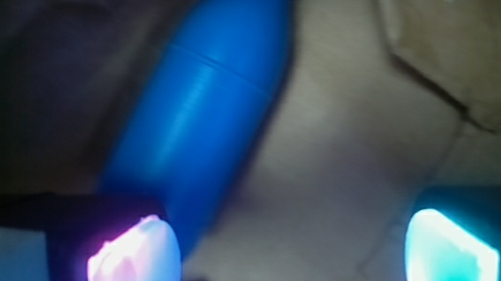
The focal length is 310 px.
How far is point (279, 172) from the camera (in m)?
0.103
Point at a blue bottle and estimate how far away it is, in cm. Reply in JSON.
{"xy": [209, 92], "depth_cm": 8.2}
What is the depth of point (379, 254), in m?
0.096
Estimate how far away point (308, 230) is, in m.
0.100
